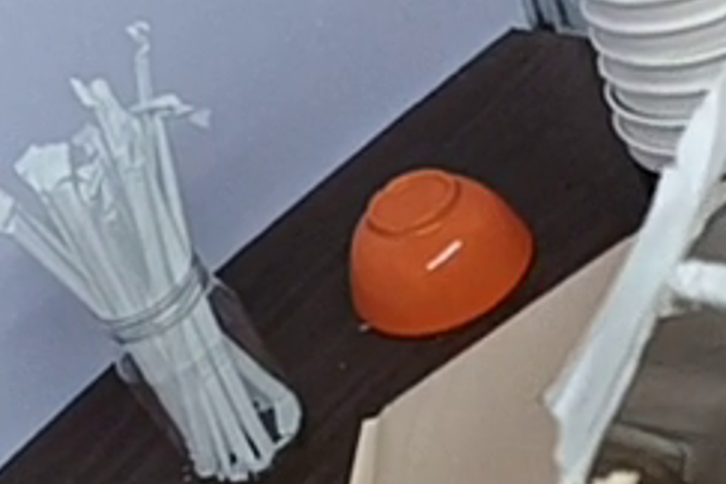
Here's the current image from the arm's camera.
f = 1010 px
How far does the camera sit from the orange bowl?
22.5 in.
For a 2 in opening, is the orange bowl narrow enough? True or false?
False.
